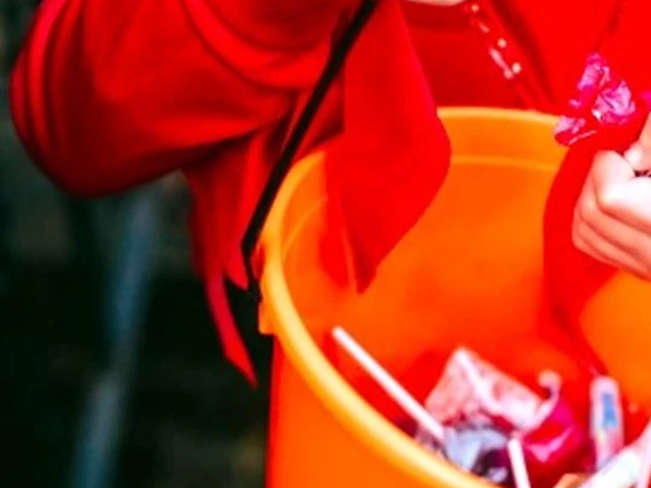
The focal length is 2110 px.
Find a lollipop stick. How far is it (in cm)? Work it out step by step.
Location: (389, 384)
Edges: (333, 329), (444, 437)
Size in the image = √((444 - 333)² + (437 - 329)²) = 155 px
Physical size ≈ 6.3 cm
Distance from the camera = focal length · physical size / size in the image = 2110 · 6.3 / 155 = 85.8 cm
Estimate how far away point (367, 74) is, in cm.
84.5
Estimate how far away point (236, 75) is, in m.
0.832
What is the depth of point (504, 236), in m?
0.920
